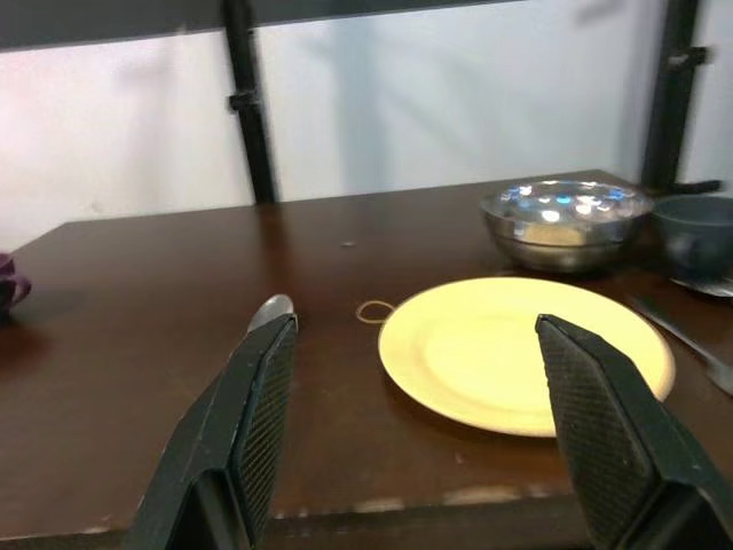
> Is the spot at pixel (x=661, y=85) farther from the camera than the spot at pixel (x=396, y=481)? (yes/no)
yes
> Identify whichever of the spot at pixel (x=639, y=218) and the spot at pixel (x=471, y=454) lies farther from the camera.
the spot at pixel (x=639, y=218)
> Kindly provide the distance between the spot at pixel (x=471, y=454) and the spot at pixel (x=479, y=444). Report lengths in cm.
about 1.0 centimetres
> Verify: the spot at pixel (x=630, y=457) has smaller depth from the camera than the spot at pixel (x=479, y=444). (yes/no)
yes
> What distance is the spot at pixel (x=393, y=449) from the camera at, in cm?
about 28.5 centimetres
> Estimate how far the spot at pixel (x=639, y=218) lies from the spot at pixel (x=393, y=449) in the physical scene. Report lengths in cm.
about 32.9 centimetres
